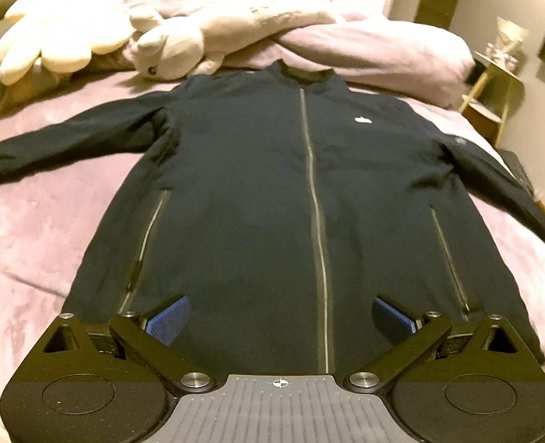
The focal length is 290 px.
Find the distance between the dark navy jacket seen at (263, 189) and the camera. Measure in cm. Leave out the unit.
34.2

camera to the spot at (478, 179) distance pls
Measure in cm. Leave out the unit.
40.7

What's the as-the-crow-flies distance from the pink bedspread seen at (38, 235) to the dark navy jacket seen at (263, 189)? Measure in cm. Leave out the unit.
30.1

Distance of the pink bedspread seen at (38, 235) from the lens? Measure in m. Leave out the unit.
0.272

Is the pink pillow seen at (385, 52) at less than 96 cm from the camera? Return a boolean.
true

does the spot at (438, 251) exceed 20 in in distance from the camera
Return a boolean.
false

